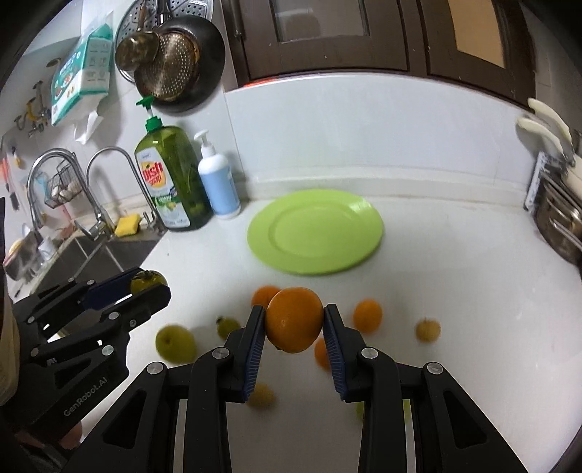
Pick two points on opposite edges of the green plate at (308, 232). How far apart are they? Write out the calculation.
Actual size ≈ 21.8 cm
Edge pixels: (247, 232), (382, 232)
Apparent size = 382 − 247 = 135 px
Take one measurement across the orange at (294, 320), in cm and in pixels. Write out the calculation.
Actual size ≈ 3.4 cm
Edge pixels: (294, 287), (294, 353)
Apparent size = 353 − 287 = 66 px
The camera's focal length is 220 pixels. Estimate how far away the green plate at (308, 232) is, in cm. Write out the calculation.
Depth = focal length × actual size / apparent size = 220 × 21.8 / 135 = 35.5 cm
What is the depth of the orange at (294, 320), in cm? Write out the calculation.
Depth = focal length × actual size / apparent size = 220 × 3.4 / 66 = 11.3 cm
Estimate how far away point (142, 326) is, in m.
0.270
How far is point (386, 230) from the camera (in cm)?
35.5
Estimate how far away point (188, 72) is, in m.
0.278
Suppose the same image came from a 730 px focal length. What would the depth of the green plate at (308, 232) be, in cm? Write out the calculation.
Depth = focal length × actual size / apparent size = 730 × 21.8 / 135 = 117.9 cm
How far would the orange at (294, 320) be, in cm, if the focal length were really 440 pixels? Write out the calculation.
Depth = focal length × actual size / apparent size = 440 × 3.4 / 66 = 22.7 cm
